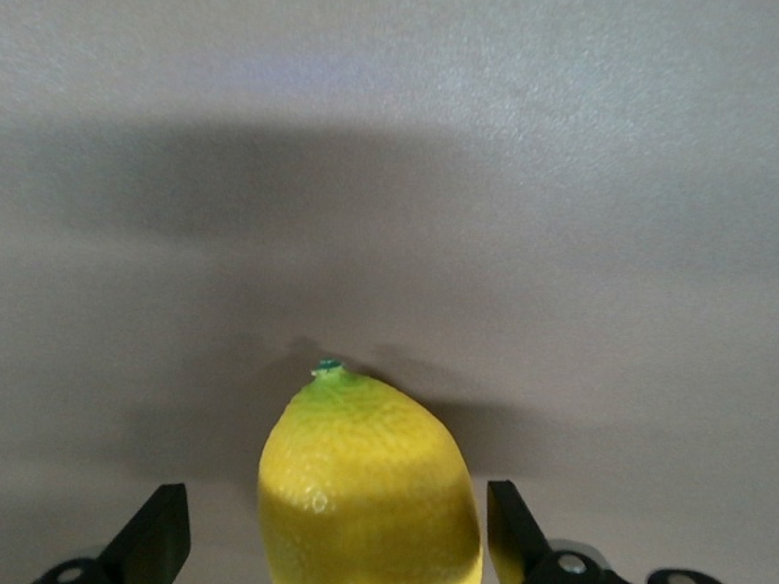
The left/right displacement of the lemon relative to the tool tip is 0.9 cm to the right.
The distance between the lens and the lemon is 12.7 cm.
